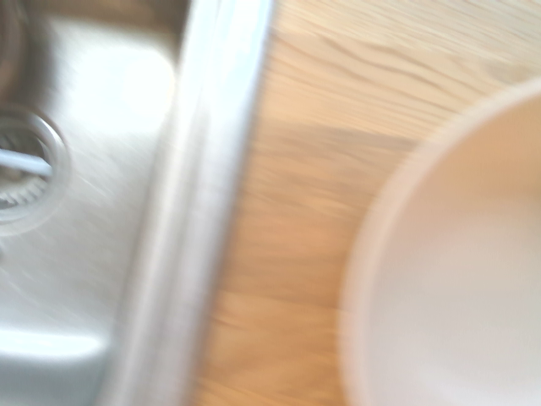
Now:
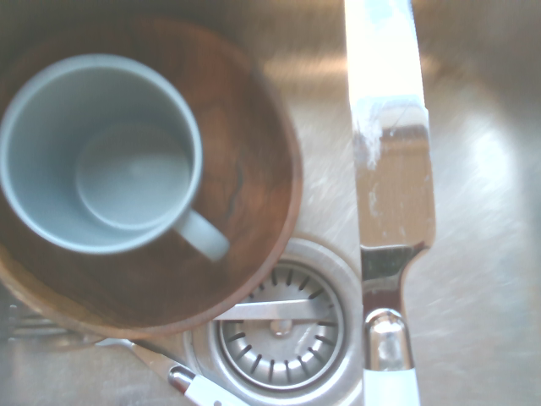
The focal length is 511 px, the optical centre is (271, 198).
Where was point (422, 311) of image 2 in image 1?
[101, 163]
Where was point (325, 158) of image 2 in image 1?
[57, 41]
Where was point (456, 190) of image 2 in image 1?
[148, 86]
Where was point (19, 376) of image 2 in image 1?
out of view
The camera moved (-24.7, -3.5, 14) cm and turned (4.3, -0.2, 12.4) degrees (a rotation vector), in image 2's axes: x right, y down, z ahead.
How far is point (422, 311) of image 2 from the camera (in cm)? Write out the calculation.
Match in image 1: (101, 163)
Lens distortion: small
With the camera's turn undone = (101, 163) rotated by (-4.3, 0.2, -12.4) degrees = (103, 238)
Shift in x = 103 - 422 = -319 px
Pixels from centre = 103 - 271 = -168 px
Depth = (focal length × move right - pixels from centre × move ahead) / shift = (511 × (-24.7) - (-168) × 14) / (-319) = (-12621.7 - (-2352)) / (-319) = -10269.7 / (-319) = 32.2 cm
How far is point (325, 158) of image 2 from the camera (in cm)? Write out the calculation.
Match in image 1: (57, 41)
Lens distortion: small
With the camera's turn undone = (57, 41) rotated by (-4.3, 0.2, -12.4) degrees = (38, 130)
Shift in x = 38 - 325 = -287 px
Pixels from centre = 38 - 271 = -233 px
Depth = (focal length × move right - pixels from centre × move ahead) / shift = (511 × (-24.7) - (-233) × 14) / (-287) = (-12621.7 - (-3262)) / (-287) = -9359.7 / (-287) = 32.6 cm
